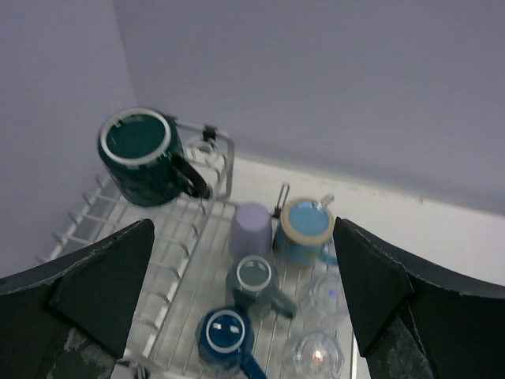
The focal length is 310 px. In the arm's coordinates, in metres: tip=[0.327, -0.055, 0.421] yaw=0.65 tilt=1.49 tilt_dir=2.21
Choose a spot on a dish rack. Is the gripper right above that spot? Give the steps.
Dish rack: at (183, 287)
Going straight down, the gripper lands at: (234, 347)
Offset right in the picture ≈ -0.094 m
Offset up in the picture ≈ 0.124 m
Picture right, in the arm's axes = (cos(yaw), sin(yaw)) = (cos(0.65), sin(0.65)) = (0.796, 0.605)
Picture up, in the arm's axes = (-sin(yaw), cos(yaw)) = (-0.605, 0.796)
Move = offset right × picture right + offset up × picture up = -0.094 × (0.796, 0.605) + 0.124 × (-0.605, 0.796) = (-0.150, 0.042) m
Goal = tip + move = (0.327, -0.055) + (-0.150, 0.042) = (0.177, -0.013) m
Length of the move = √((-0.150)² + 0.042²) = 0.156 m
Lined up (within 0.02 m)? 0.156 ≥ 0.02, so no
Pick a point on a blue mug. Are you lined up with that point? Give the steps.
Blue mug: at (225, 333)
Going straight down, the gripper lands at: (234, 347)
Offset right in the picture ≈ -0.012 m
Offset up in the picture ≈ 0.015 m
Picture right, in the arm's axes = (cos(yaw), sin(yaw)) = (cos(0.65), sin(0.65)) = (0.796, 0.605)
Picture up, in the arm's axes = (-sin(yaw), cos(yaw)) = (-0.605, 0.796)
Move = offset right × picture right + offset up × picture up = -0.012 × (0.796, 0.605) + 0.015 × (-0.605, 0.796) = (-0.019, 0.005) m
Goal = tip + move = (0.327, -0.055) + (-0.019, 0.005) = (0.308, -0.050) m
Length of the move = √((-0.019)² + 0.005²) = 0.01965 m
Lined up (within 0.02 m)? 0.01965 < 0.02, so yes
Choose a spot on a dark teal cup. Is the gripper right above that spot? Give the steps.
Dark teal cup: at (140, 151)
Going straight down, the gripper lands at: (234, 347)
Offset right in the picture ≈ -0.100 m
Offset up in the picture ≈ 0.146 m
Picture right, in the arm's axes = (cos(yaw), sin(yaw)) = (cos(0.65), sin(0.65)) = (0.796, 0.605)
Picture up, in the arm's axes = (-sin(yaw), cos(yaw)) = (-0.605, 0.796)
Move = offset right × picture right + offset up × picture up = -0.100 × (0.796, 0.605) + 0.146 × (-0.605, 0.796) = (-0.168, 0.056) m
Goal = tip + move = (0.327, -0.055) + (-0.168, 0.056) = (0.159, 0.001) m
Length of the move = √((-0.168)² + 0.056²) = 0.177 m
Lined up (within 0.02 m)? 0.177 ≥ 0.02, so no
